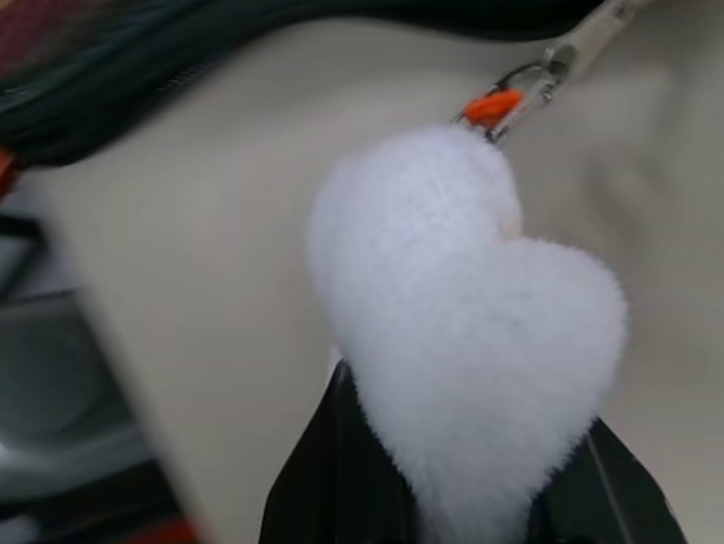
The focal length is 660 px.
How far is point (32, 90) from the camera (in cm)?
15.2
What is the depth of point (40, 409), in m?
0.307
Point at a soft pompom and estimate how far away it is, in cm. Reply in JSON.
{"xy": [474, 349], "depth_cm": 5.9}
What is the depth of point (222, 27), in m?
0.148
